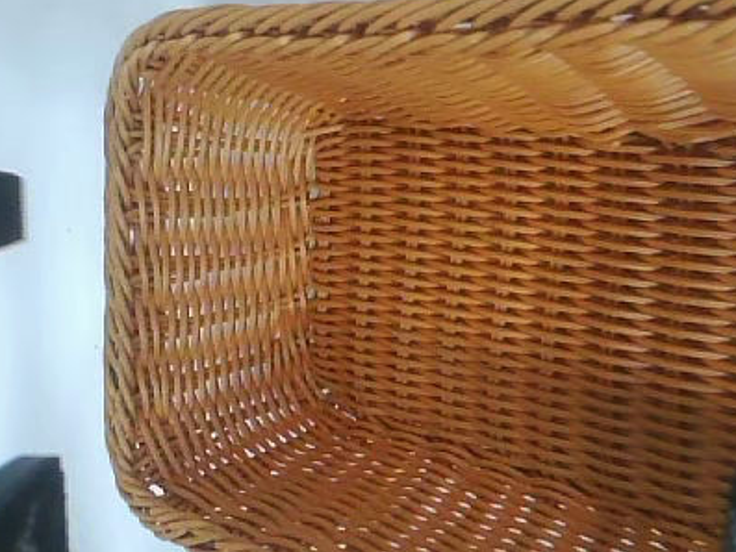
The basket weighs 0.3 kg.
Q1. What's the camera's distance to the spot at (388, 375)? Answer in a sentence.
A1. That's 369 millimeters.

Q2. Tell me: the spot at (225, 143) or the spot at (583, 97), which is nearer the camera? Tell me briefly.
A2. Going with the spot at (583, 97).

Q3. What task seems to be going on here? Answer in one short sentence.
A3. The gripper seems to be held over an empty basket, perhaps to put something in it or after taking something out.

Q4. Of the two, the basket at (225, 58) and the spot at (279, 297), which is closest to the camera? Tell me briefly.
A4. Looks like the basket at (225, 58).

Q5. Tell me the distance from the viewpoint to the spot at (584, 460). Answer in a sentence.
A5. The spot at (584, 460) sits about 313 millimeters away.

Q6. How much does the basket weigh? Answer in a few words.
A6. 0.3 kg

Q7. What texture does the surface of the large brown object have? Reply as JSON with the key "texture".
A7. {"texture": "woven"}

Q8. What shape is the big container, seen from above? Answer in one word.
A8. Rectangular

